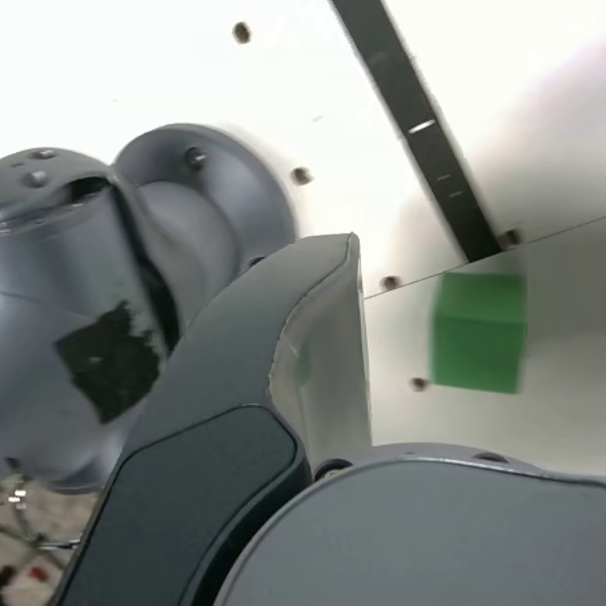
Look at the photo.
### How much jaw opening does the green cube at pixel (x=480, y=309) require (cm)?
3.9 centimeters

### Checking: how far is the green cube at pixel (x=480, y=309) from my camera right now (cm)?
22.7 centimeters

